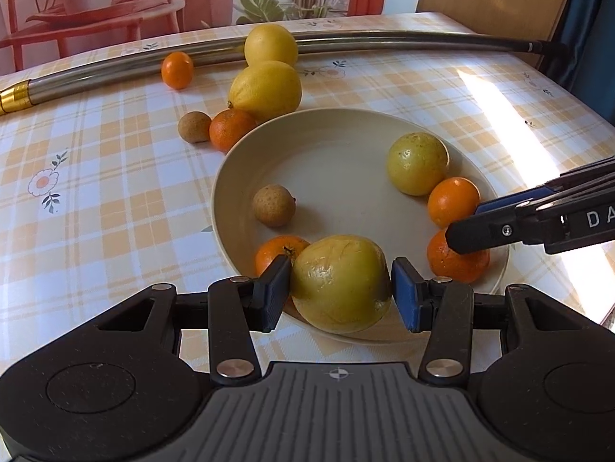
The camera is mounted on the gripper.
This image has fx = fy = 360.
A vertical partition drawn in the image halfway between the small brown fruit seen at 273,203 and the small orange seen at 455,197 splits the picture in two. Which part holds the small brown fruit seen at 273,203: left or right?
Left

Turn the photo upside down with a half-turn. Is the small orange seen at 455,197 then to the left or right of the tangerine seen at 283,244?
Left

